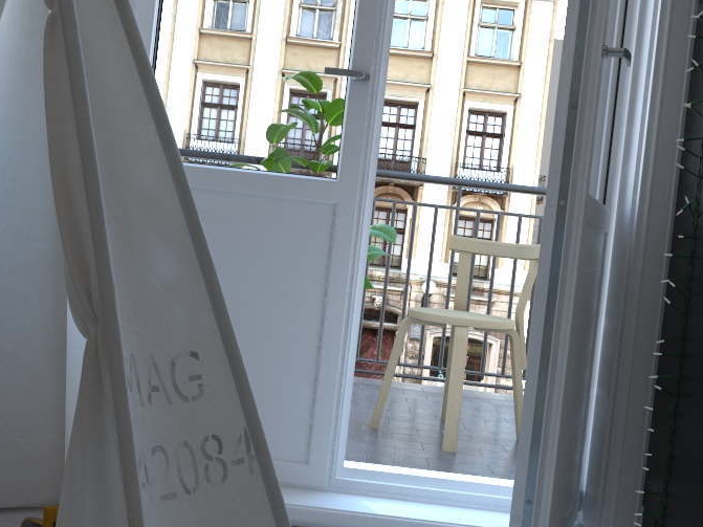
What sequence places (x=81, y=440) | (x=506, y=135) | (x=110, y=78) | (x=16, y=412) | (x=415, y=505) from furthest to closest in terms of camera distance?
(x=506, y=135)
(x=415, y=505)
(x=16, y=412)
(x=110, y=78)
(x=81, y=440)

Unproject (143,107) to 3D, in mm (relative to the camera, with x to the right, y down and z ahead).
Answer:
(-340, -255, 1501)

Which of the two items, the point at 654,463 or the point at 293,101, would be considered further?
the point at 293,101

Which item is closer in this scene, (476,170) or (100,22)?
(100,22)

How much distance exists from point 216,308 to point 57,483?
84cm

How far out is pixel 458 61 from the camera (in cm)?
2439

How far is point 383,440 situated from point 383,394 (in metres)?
0.21

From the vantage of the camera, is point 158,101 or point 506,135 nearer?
point 158,101

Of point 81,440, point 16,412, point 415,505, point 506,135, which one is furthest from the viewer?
point 506,135

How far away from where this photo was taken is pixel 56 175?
131cm

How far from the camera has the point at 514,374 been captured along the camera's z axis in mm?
3327

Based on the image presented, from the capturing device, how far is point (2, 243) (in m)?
1.78

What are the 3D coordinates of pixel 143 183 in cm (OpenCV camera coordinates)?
(-34, -13, 149)

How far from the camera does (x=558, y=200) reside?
175 centimetres

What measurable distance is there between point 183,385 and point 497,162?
23777 millimetres

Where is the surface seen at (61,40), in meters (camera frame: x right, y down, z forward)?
(-0.43, -0.33, 1.36)

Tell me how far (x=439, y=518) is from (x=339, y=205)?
78cm

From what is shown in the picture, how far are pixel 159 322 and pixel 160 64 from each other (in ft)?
3.45

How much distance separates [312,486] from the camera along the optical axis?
232 cm

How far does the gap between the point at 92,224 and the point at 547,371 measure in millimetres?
902

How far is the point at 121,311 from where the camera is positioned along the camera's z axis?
1.36 meters

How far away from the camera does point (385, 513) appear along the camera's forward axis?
86.0 inches

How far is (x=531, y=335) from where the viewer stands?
1782 mm
